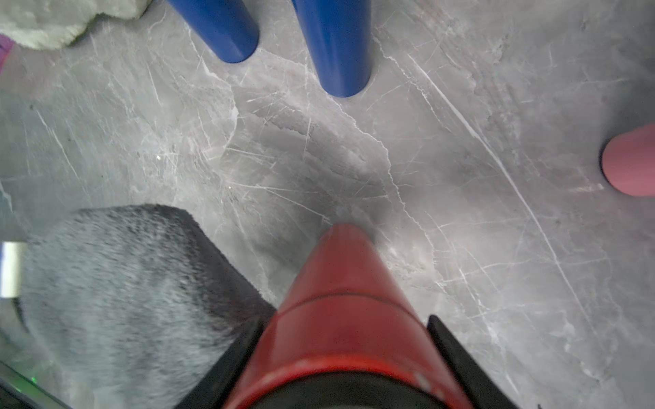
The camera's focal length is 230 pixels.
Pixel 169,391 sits 10.5 centimetres from the camera.
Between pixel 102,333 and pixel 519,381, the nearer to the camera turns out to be pixel 102,333.
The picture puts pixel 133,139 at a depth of 30.5 centimetres.
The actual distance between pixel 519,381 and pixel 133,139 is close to 52.4 centimetres.
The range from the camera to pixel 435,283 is 25.0 centimetres.
